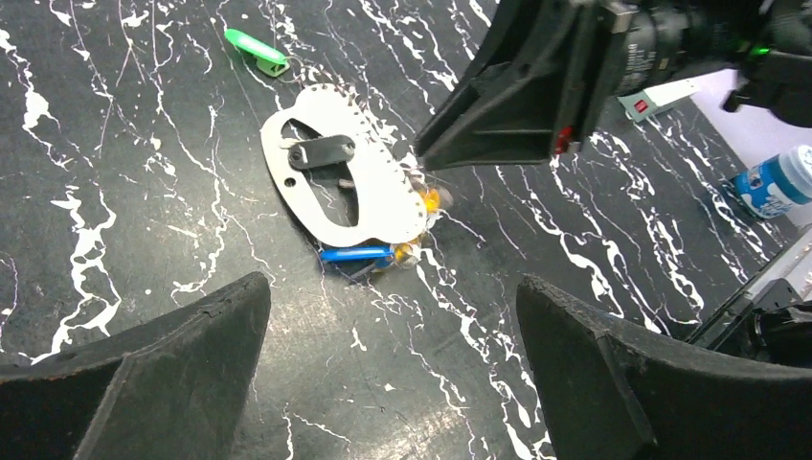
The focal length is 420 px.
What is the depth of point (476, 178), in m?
0.361
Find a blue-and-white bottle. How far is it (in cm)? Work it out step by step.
Position in the image: (776, 182)
Edge pixels: (768, 159), (790, 210)
Apparent size = √((790 − 768)² + (210 − 159)²) = 56 px
Actual size ≈ 6.5 cm
Distance = focal length × actual size / apparent size = 420 × 6.5 / 56 = 48.8 cm
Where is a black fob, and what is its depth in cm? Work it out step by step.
Position in the image: (321, 151)
Edge pixels: (288, 158), (354, 145)
Apparent size = √((354 − 288)² + (158 − 145)²) = 67 px
Actual size ≈ 4.9 cm
Distance = focal length × actual size / apparent size = 420 × 4.9 / 67 = 30.7 cm
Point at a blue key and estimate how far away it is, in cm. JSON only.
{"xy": [356, 254], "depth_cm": 27.1}
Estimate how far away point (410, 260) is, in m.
0.300
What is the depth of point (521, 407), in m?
0.284
